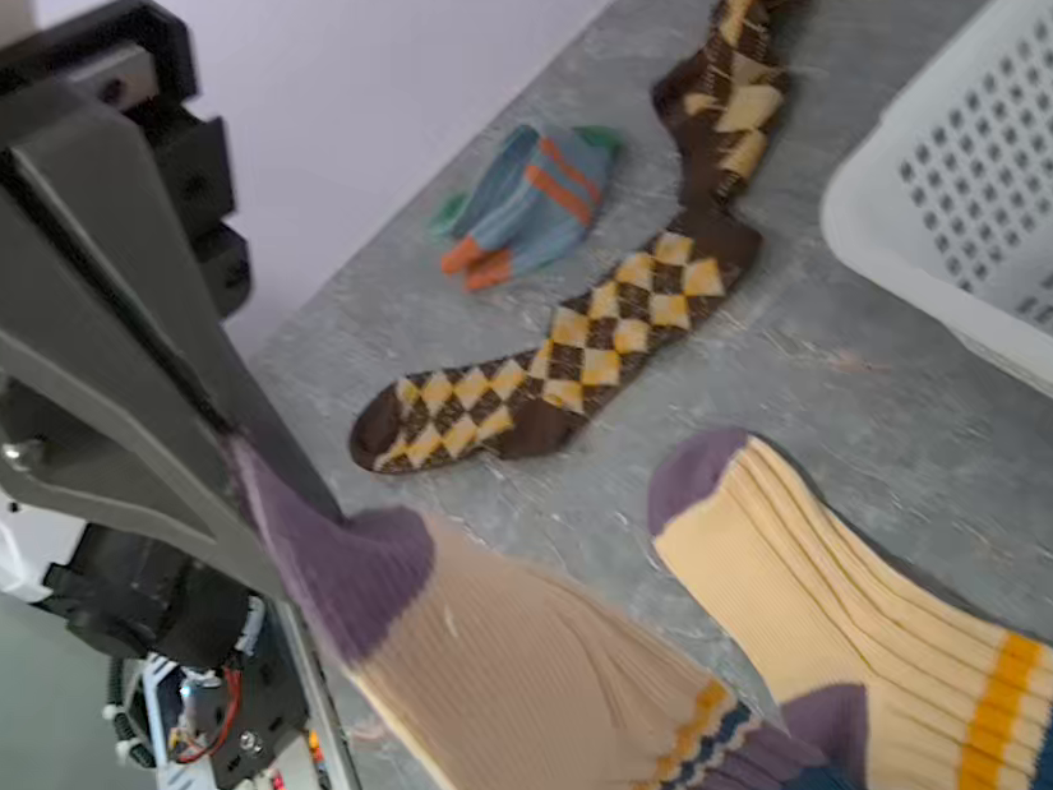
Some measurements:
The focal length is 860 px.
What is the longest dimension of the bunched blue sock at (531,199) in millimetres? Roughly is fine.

144

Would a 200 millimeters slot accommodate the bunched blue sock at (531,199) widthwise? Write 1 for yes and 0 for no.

1

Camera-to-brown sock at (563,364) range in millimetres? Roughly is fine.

538

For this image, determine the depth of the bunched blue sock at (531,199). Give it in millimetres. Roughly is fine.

578

